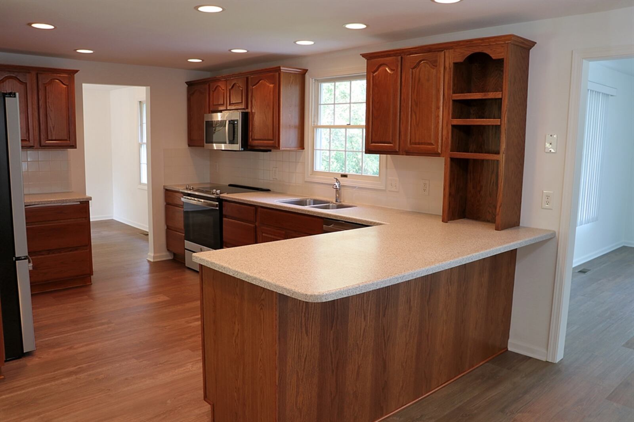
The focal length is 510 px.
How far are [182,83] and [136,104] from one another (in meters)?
2.01

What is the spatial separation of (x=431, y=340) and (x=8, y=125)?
9.38ft

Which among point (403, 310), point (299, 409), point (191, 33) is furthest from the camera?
point (191, 33)

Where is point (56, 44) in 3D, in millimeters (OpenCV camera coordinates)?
(-2265, -1447, 4449)

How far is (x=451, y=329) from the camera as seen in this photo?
10.1 ft

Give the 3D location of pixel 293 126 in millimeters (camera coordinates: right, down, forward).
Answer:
(-231, -832, 5000)

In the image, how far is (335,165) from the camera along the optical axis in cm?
493

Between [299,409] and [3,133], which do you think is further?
[3,133]

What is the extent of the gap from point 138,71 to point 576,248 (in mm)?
5469

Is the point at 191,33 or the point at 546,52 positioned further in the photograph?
the point at 191,33

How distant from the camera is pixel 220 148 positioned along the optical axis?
552 centimetres

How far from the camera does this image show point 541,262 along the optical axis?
342 centimetres

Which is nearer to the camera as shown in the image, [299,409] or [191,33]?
[299,409]

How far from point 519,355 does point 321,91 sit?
116 inches

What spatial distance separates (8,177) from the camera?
10.4 feet

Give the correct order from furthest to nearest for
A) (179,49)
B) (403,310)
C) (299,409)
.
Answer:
(179,49) → (403,310) → (299,409)

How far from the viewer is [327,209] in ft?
15.3

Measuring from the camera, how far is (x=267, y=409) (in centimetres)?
224

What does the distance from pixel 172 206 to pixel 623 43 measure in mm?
4674

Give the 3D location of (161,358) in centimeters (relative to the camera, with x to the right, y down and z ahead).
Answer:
(-103, 98, 340)

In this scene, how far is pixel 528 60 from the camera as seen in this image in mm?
3357

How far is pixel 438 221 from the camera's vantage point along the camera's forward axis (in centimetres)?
369

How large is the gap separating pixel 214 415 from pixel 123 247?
15.4 feet
